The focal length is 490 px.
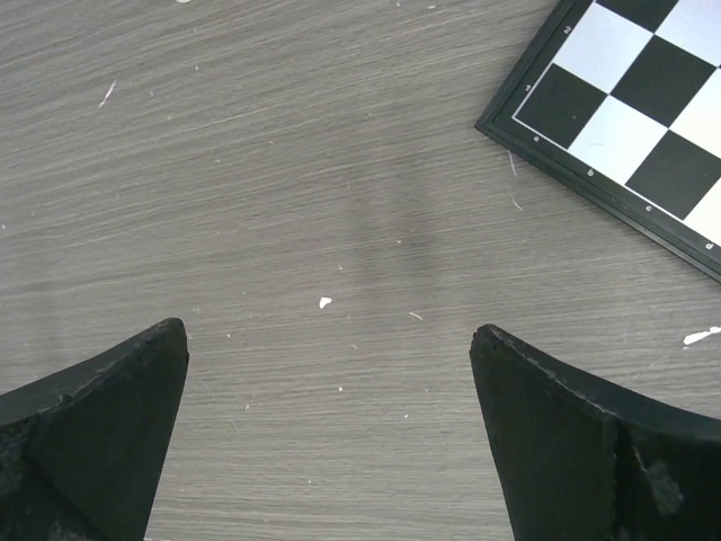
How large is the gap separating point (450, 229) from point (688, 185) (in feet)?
0.424

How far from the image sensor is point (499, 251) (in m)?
0.312

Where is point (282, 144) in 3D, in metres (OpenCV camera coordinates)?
(-0.056, -0.089, 0.343)

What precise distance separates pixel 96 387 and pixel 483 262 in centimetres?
26.0

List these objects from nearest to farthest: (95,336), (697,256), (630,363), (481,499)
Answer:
(697,256) < (630,363) < (481,499) < (95,336)

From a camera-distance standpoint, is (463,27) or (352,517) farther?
(352,517)

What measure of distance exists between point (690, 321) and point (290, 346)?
25.2 centimetres

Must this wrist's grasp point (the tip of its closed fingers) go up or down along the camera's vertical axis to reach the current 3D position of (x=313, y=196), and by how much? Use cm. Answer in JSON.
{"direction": "up", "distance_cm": 7.1}

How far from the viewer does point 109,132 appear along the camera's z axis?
1.244 feet

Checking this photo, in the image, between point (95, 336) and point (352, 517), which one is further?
point (95, 336)

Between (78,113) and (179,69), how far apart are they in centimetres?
10.1

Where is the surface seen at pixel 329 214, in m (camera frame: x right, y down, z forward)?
(-0.022, -0.039, 0.338)

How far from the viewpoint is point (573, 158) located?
27.7 cm

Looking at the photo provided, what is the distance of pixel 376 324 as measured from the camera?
33.6 cm

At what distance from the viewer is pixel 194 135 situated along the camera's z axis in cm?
36.0

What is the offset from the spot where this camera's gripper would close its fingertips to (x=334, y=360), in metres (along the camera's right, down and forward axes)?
(-0.009, 0.044, 0.198)

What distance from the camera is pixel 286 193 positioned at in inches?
13.59

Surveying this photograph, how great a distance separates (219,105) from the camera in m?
0.353

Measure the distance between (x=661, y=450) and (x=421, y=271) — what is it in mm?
262

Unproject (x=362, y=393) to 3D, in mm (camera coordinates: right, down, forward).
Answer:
(1, 87, 344)

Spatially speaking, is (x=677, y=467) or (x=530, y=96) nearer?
(x=677, y=467)

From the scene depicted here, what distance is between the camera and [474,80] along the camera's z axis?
307 millimetres

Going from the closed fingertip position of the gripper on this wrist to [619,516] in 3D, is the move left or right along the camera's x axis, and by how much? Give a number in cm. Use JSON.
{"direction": "right", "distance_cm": 4.9}

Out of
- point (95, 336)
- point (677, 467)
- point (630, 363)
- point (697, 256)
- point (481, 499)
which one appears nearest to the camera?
point (677, 467)

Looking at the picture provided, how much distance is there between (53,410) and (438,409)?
281 mm

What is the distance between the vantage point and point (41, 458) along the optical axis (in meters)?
0.073

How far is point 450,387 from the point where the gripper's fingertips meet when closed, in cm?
20.0
